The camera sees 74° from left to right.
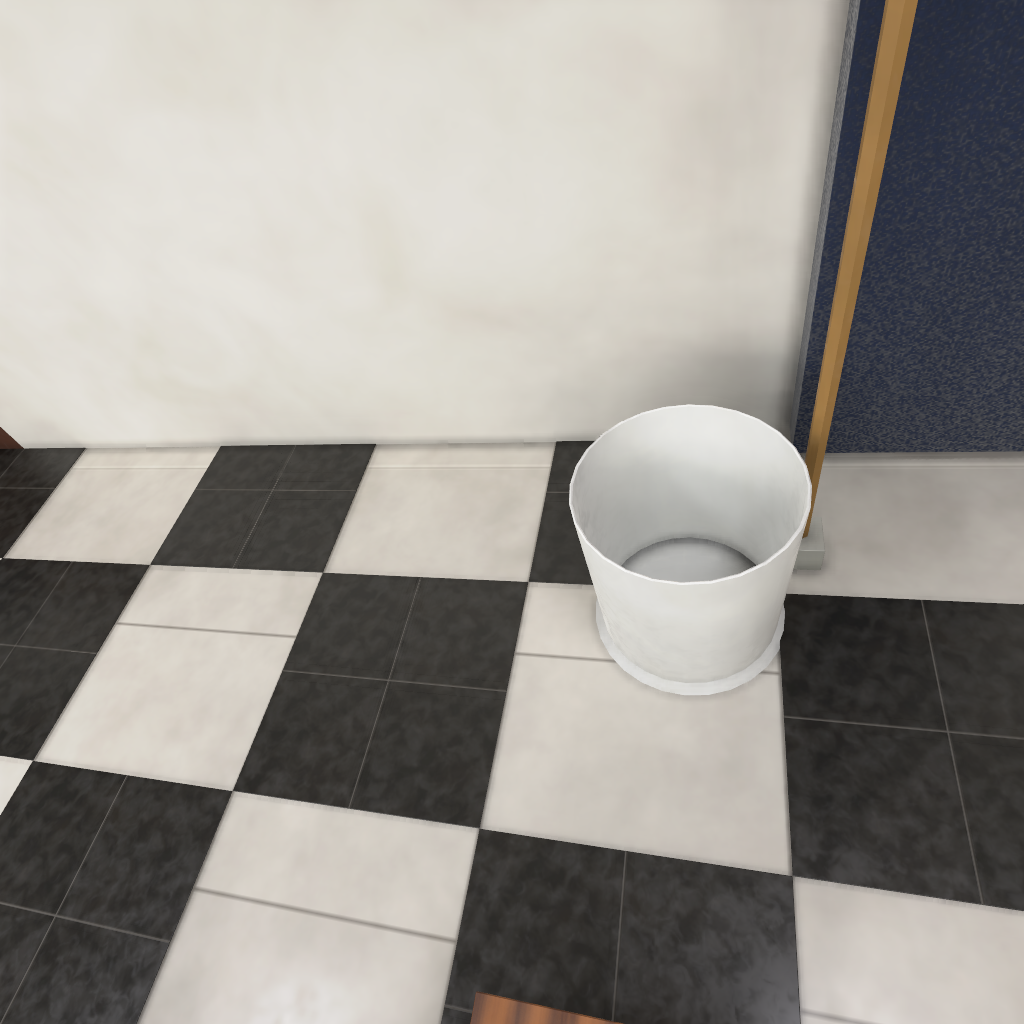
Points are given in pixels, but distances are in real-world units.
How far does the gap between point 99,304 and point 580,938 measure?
2.023 meters

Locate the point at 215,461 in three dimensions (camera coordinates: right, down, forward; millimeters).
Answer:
(-1017, -173, 2333)

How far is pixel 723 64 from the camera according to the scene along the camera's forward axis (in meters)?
1.205

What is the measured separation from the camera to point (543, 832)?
4.509 ft

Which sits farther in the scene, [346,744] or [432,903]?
[346,744]

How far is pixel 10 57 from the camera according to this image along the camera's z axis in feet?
4.691

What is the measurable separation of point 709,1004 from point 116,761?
143.4 centimetres

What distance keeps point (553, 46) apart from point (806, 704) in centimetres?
136.8

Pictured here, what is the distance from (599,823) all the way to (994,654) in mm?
883

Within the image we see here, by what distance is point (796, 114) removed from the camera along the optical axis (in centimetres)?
124.6

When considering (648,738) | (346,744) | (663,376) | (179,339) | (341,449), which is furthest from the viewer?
(341,449)

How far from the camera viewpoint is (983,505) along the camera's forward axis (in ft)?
5.327

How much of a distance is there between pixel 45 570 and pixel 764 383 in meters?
2.235

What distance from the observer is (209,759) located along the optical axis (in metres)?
1.634

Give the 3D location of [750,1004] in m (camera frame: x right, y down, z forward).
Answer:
(0.398, 0.821, 1.134)

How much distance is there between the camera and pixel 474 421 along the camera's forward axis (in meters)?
2.048

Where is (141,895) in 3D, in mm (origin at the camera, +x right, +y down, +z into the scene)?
(-795, 823, 1460)

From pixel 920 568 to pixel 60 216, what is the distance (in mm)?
2268

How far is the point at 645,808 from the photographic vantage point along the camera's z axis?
53.63 inches

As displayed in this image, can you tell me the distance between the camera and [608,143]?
1.346 metres

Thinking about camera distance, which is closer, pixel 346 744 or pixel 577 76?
pixel 577 76

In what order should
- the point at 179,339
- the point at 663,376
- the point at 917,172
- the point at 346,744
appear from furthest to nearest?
the point at 179,339, the point at 663,376, the point at 346,744, the point at 917,172

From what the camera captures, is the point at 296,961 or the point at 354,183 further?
the point at 354,183
